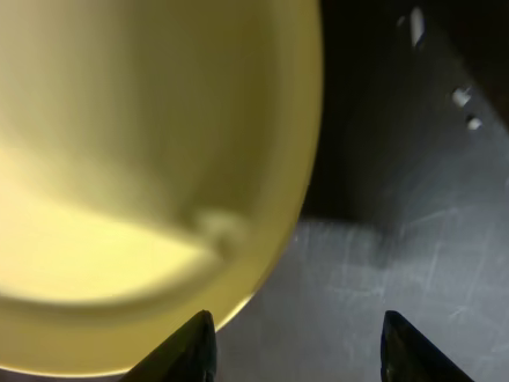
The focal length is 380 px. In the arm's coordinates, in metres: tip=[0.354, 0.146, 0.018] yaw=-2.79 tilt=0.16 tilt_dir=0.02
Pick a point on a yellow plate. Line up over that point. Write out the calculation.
Yellow plate: pixel (124, 110)
Going straight down, the gripper lands at: (306, 286)
Offset right in the image ≈ -0.052 m
Offset up in the image ≈ 0.054 m
Image right, in the arm's axes = (cos(yaw), sin(yaw)) = (cos(-2.79), sin(-2.79)) = (-0.939, -0.344)
Image up, in the arm's axes = (-sin(yaw), cos(yaw)) = (0.344, -0.939)
Move = offset right × image right + offset up × image up = -0.052 × (-0.939, -0.344) + 0.054 × (0.344, -0.939) = (0.067, -0.033) m
New position = tip + move = (0.354, 0.146) + (0.067, -0.033) = (0.421, 0.113) m
Distance to move = √(0.067² + (-0.033)²) = 0.075 m
Lined up before moving (within 0.02 m)? 0.075 ≥ 0.02, so no
